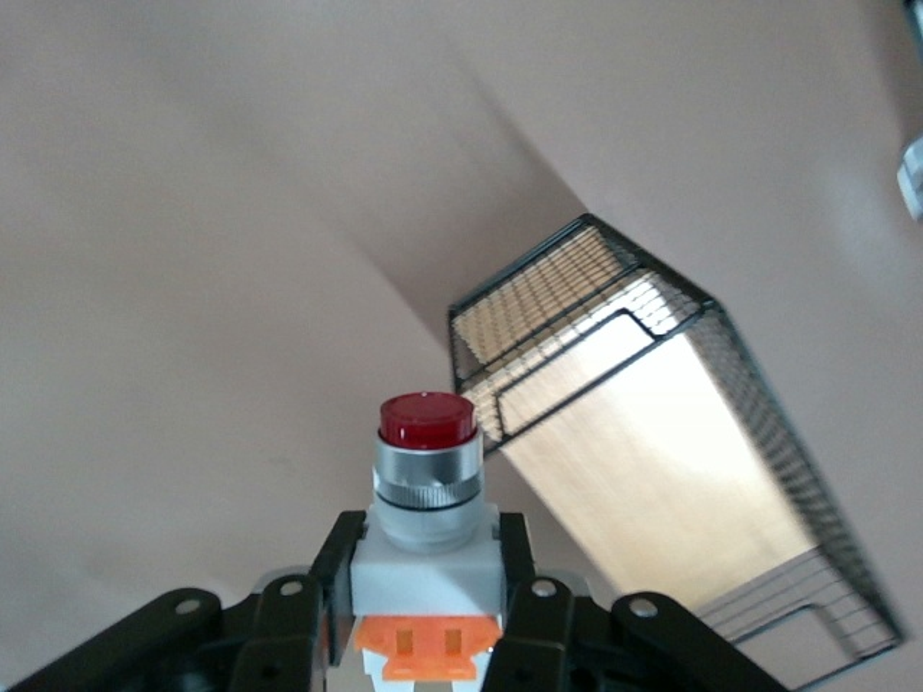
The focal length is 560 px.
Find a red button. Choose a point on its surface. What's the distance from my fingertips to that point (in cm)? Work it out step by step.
Where the fingertips would meet: at (431, 563), depth ≈ 16.4 cm
Red button: at (427, 423), depth ≈ 13.2 cm
Forward = object depth − fingertip depth = 13.2 − 16.4 = -3.2 cm
Right of the fingertips ≈ 0.1 cm
Down from the fingertips ≈ -4.6 cm
Total distance = √(forward² + right² + down²) = √((-3.2)² + 0.1² + (-4.6)²) = 5.6 cm
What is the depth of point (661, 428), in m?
0.399
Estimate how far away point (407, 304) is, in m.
0.522
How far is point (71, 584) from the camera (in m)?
0.637
